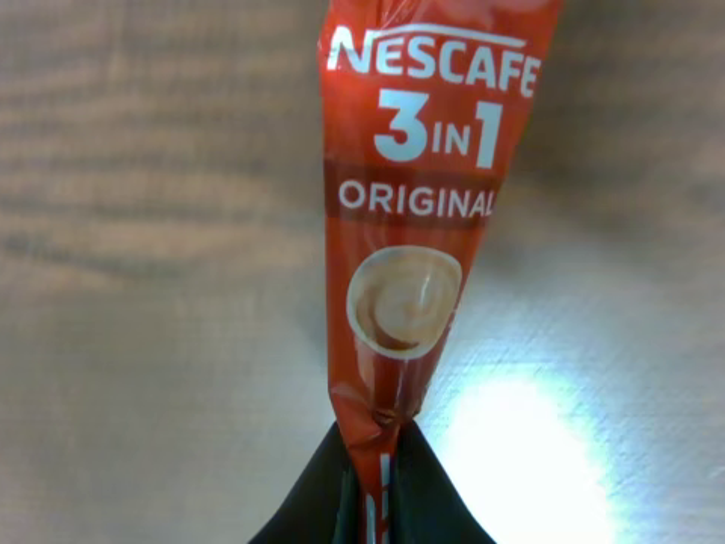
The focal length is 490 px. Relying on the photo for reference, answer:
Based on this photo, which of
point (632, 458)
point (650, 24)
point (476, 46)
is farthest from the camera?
point (632, 458)

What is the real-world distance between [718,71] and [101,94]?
0.554 feet

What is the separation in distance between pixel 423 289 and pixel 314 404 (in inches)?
3.89

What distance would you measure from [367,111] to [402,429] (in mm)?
49

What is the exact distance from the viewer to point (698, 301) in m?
0.125

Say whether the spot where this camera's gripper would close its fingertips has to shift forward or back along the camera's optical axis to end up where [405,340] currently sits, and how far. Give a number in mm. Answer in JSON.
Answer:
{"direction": "back", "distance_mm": 24}

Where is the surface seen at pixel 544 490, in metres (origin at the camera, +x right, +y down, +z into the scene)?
(0.054, 0.065, 0.145)

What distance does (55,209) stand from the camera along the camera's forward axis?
0.536 ft

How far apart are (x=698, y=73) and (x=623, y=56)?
1.8 centimetres

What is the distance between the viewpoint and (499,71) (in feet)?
0.208

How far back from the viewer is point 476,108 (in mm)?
64

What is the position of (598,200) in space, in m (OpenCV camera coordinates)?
(0.061, -0.019, 0.126)

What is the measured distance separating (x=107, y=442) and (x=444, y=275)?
16.3cm

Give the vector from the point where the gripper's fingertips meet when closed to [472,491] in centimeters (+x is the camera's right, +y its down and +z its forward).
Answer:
(3.4, 3.4, 5.5)

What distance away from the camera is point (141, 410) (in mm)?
172

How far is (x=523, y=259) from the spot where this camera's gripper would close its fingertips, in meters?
0.069

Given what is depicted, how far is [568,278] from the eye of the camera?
131mm

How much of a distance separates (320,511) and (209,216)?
4.35 inches

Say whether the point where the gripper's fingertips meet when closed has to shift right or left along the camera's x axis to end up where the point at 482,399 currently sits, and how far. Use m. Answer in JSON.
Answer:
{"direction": "right", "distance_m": 0.035}

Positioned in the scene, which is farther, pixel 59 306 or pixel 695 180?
pixel 59 306

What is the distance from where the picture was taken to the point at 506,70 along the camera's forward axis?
0.209 feet

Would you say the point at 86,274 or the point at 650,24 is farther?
the point at 86,274

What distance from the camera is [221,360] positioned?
161 millimetres

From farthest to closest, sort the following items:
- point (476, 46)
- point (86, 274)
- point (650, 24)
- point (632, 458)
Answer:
point (86, 274), point (632, 458), point (650, 24), point (476, 46)

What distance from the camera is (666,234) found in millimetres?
124

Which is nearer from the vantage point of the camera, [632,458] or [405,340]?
[405,340]

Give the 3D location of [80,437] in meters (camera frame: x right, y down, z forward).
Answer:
(-0.104, 0.061, 0.181)
